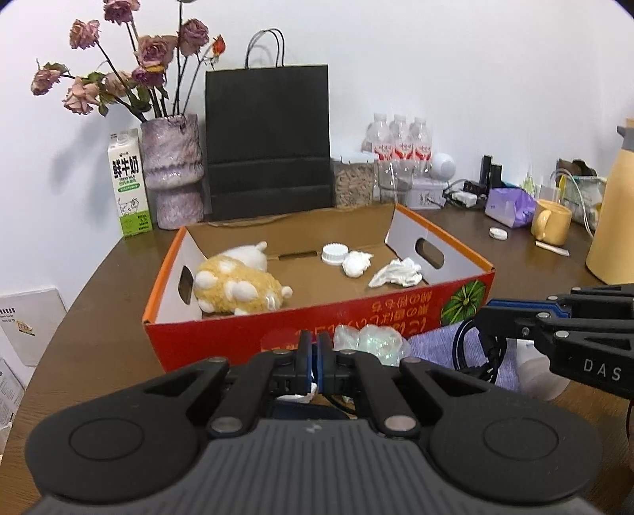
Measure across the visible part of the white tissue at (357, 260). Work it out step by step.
Real size ≈ 4.1 cm
Edges: (347, 276), (364, 252)
Apparent size = √((364 − 347)² + (276 − 252)²) = 29 px
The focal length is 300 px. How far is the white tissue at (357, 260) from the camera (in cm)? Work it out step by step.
Depth = focal length × real size ÷ apparent size = 300 × 4.1 ÷ 29 = 42.4 cm
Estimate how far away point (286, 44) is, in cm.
56.4
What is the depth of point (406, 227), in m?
0.44
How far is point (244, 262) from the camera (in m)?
0.35
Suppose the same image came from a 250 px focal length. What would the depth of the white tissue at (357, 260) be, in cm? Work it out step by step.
Depth = focal length × real size ÷ apparent size = 250 × 4.1 ÷ 29 = 35.3 cm
